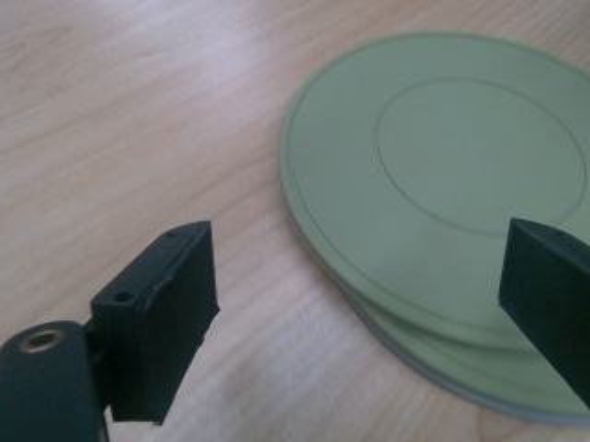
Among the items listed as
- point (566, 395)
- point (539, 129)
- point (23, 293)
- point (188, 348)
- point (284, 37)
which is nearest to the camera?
point (188, 348)

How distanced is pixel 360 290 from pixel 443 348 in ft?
0.103

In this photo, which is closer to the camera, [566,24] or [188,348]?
[188,348]

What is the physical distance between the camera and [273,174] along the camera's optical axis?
169mm

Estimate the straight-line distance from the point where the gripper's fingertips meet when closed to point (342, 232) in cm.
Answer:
3.2

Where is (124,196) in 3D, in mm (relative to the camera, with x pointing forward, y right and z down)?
(165, -69, -10)

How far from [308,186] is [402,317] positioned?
0.061 m

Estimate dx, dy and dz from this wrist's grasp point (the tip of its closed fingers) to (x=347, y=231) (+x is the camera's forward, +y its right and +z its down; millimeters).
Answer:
(32, 3, -3)

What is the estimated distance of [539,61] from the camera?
190 millimetres

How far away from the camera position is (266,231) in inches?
6.07

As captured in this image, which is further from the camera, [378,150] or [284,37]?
[284,37]

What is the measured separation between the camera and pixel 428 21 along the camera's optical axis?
0.228 metres

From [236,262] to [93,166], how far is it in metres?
0.079

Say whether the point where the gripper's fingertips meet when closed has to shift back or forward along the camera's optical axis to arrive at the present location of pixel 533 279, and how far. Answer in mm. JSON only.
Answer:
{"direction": "back", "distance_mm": 30}

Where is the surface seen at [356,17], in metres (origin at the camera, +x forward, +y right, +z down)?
(0.231, 0.036, -0.119)

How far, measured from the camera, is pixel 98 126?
18.6 centimetres

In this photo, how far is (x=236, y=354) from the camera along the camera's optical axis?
0.130m

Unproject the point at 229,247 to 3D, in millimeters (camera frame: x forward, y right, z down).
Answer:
(151, -24, 10)

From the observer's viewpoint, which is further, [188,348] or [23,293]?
[23,293]

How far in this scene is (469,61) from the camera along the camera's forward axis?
19.2 centimetres

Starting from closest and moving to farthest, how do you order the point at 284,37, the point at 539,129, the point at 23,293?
the point at 23,293 < the point at 539,129 < the point at 284,37

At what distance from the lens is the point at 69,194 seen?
0.166 m

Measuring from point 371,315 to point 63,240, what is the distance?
0.117 meters

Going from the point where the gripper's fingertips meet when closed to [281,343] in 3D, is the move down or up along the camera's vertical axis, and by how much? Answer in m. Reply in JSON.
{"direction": "down", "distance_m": 0.034}

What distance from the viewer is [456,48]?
0.644ft

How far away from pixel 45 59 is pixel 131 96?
0.059m

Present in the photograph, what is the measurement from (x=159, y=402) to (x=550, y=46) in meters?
0.255
